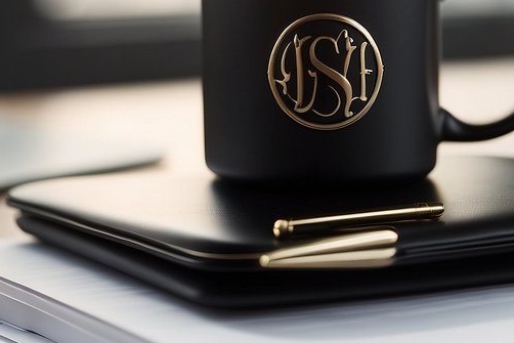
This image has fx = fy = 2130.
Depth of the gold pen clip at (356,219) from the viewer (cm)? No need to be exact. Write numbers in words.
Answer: sixty-seven centimetres
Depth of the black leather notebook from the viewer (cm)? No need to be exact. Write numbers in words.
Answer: sixty-six centimetres
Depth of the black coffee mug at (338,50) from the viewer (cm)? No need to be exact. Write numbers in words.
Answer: seventy-one centimetres
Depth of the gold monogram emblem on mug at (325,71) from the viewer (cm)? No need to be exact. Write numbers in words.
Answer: seventy-one centimetres
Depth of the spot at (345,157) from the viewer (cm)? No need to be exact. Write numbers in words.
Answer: seventy-two centimetres
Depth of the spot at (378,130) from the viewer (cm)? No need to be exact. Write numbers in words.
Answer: seventy-two centimetres
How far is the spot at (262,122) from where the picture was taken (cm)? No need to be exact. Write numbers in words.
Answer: seventy-two centimetres
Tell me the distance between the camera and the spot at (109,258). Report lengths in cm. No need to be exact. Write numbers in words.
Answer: sixty-nine centimetres
